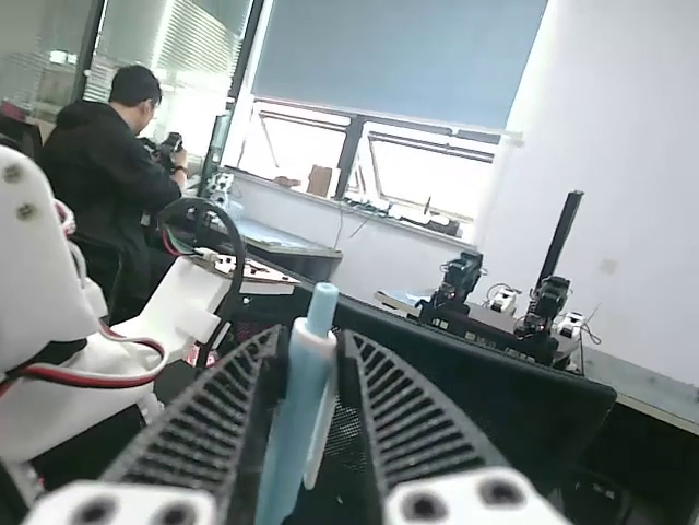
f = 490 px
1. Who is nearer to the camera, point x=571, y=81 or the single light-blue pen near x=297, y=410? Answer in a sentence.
Comparing how far point x=571, y=81 and the single light-blue pen near x=297, y=410 are from the camera, the nearer is the single light-blue pen near x=297, y=410.
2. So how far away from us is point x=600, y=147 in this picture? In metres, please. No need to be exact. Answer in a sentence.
The distance from the camera to point x=600, y=147 is 2.1 m.
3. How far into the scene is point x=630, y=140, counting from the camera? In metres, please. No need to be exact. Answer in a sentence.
The camera is separated from point x=630, y=140 by 2.0 m.
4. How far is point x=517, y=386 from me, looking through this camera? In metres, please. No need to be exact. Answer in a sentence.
From where the picture was taken, point x=517, y=386 is about 0.5 m away.
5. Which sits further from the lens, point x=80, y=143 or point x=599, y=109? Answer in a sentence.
Checking point x=599, y=109 against point x=80, y=143, the farther from the camera turns out to be point x=599, y=109.
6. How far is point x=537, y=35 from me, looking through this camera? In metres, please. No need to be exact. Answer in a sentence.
The camera sees point x=537, y=35 at a depth of 2.2 m.
